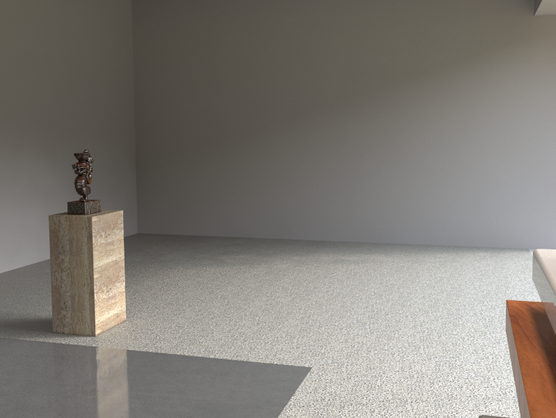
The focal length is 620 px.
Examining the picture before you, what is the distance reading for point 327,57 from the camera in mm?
6569

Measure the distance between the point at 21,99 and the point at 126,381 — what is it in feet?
11.4

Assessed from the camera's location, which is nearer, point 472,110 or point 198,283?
point 198,283

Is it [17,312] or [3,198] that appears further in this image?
[3,198]

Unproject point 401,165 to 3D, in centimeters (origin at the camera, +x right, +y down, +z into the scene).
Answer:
(130, -46, 646)

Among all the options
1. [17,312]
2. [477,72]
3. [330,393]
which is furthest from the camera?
[477,72]

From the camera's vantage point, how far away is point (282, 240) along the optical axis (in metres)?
6.89

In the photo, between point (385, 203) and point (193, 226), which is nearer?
point (385, 203)

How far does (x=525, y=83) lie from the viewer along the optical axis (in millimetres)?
5998

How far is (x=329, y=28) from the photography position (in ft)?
21.4

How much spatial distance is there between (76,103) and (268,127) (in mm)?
2020

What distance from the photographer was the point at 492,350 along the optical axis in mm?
3287

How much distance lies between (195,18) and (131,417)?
532cm

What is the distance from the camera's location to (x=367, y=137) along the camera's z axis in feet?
21.4

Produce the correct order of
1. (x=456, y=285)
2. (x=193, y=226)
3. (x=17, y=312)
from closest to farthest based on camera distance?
(x=17, y=312), (x=456, y=285), (x=193, y=226)

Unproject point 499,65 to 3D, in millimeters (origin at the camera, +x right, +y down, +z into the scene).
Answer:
(2226, -1440, 6050)

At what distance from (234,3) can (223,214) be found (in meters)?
2.37

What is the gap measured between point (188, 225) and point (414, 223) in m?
2.62

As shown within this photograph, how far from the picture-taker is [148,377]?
119 inches

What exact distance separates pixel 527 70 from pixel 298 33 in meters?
2.40

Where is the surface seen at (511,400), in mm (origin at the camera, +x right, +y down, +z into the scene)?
(1015, 829, 2676)

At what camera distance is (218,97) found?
7.00 meters

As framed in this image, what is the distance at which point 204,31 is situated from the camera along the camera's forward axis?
696 cm
